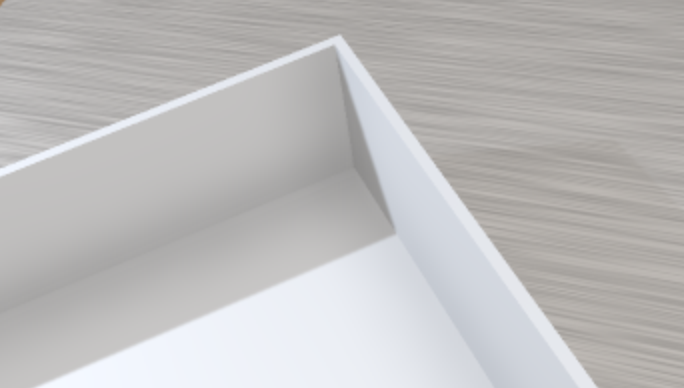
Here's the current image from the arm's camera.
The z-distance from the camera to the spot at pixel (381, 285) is 37.7 centimetres.
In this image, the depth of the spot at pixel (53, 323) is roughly 38.2 centimetres.
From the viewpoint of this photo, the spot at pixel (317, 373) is 35.4 centimetres away.
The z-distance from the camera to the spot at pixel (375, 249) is 38.9 centimetres.
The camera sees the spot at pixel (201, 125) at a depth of 36.2 centimetres.
